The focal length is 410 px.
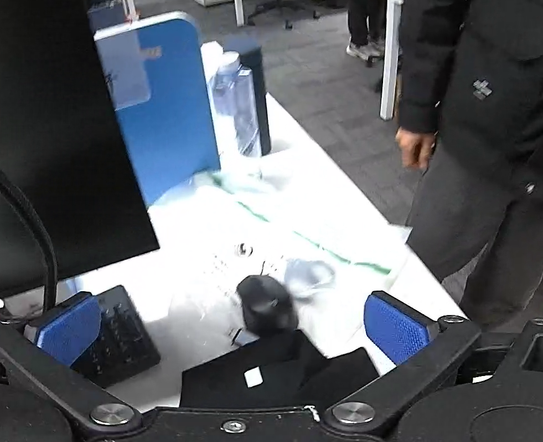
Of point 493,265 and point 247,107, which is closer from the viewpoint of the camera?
point 247,107

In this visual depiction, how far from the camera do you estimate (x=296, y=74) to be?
249.0 centimetres

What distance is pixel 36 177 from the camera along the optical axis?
0.953 feet

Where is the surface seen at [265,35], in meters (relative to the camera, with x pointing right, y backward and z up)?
(-0.031, -3.042, 1.456)

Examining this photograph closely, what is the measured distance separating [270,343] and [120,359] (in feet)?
0.545

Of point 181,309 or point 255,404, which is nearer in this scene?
point 255,404

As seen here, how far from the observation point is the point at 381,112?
2.090 metres

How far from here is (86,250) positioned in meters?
0.361

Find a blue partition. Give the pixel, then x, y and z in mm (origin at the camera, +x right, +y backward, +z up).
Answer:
[164,100], at (-131, -484, 148)

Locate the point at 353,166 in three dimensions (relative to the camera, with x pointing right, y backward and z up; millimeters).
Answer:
(368, -1810, 240)

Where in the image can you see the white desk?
(318, 167)

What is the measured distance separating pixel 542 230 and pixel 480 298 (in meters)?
0.259

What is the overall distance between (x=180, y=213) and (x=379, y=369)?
0.320 m

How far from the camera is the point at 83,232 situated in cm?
34.6

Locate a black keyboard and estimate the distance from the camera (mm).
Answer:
(119, 335), 442 mm

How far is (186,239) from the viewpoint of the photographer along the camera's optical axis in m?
0.522

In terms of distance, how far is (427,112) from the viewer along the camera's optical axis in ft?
2.068

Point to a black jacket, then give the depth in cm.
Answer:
(523, 44), 43.1 cm

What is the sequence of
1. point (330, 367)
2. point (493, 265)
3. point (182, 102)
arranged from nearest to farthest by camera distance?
1. point (330, 367)
2. point (182, 102)
3. point (493, 265)

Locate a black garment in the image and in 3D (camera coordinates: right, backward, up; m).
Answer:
(275, 369), at (0.006, -0.406, -0.151)

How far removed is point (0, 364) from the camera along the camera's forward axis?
0.263ft

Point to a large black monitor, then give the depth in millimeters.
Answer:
(32, 72), 239 millimeters

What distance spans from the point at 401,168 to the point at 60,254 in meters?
1.657
